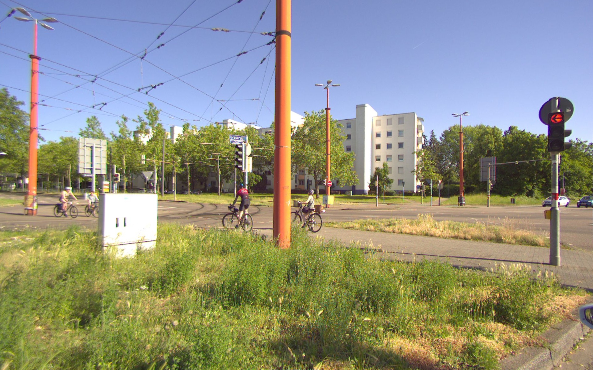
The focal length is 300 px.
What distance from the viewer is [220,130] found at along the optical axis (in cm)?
5446

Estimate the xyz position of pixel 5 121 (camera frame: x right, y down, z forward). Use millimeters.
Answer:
(-52712, -11481, 54723)

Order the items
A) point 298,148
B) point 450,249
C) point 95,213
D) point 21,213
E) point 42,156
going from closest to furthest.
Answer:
1. point 95,213
2. point 450,249
3. point 21,213
4. point 298,148
5. point 42,156

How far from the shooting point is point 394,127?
71.3 meters

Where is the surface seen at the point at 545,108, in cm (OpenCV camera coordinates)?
(551, -170, 679)

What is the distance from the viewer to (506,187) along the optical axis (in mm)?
57279

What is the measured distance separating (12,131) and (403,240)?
78377 mm

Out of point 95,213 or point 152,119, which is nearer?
point 95,213

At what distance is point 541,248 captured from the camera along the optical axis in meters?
8.12

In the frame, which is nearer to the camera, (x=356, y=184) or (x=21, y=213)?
(x=21, y=213)

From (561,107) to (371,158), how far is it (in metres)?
68.4

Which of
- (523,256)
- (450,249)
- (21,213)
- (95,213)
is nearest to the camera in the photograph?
(95,213)

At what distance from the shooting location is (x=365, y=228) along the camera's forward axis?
12.4 meters

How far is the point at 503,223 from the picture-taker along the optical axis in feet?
32.8

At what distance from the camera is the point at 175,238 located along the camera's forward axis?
768cm

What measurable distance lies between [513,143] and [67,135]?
3550 inches

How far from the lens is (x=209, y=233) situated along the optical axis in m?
7.90

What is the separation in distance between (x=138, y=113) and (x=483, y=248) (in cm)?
4798

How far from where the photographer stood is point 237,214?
11.9 meters

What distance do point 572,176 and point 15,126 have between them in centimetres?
10932

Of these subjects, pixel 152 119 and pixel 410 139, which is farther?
pixel 410 139

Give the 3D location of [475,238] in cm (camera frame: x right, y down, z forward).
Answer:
(579, 162, 998)

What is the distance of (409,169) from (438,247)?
179 ft
